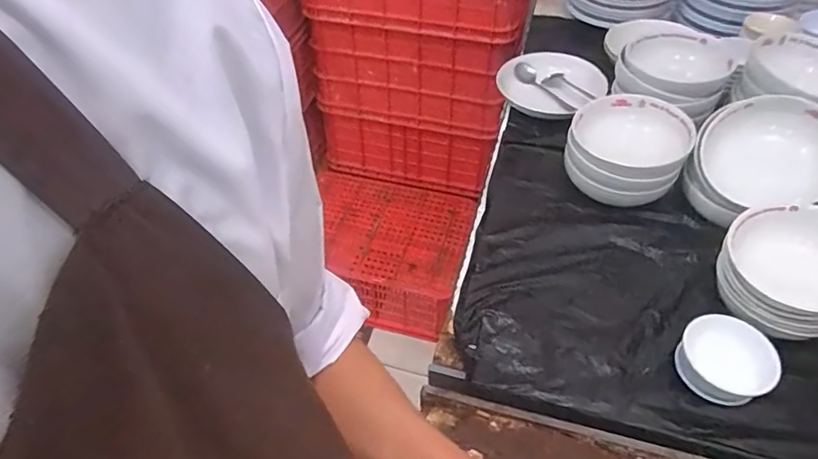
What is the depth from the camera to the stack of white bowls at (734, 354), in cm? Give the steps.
Opposite edges: (674, 360), (780, 360)
True size parallel to the image plane ≈ 12.4 cm
Size in pixels = 780 − 674 = 106 px
Focal length ≈ 520 px
Depth = focal length × true size / size in pixels = 520 × 12.4 / 106 = 60.8 cm
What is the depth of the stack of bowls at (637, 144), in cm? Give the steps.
Opposite edges: (563, 150), (691, 150)
True size parallel to the image plane ≈ 20.2 cm
Size in pixels = 691 − 563 = 128 px
Depth = focal length × true size / size in pixels = 520 × 20.2 / 128 = 82.1 cm
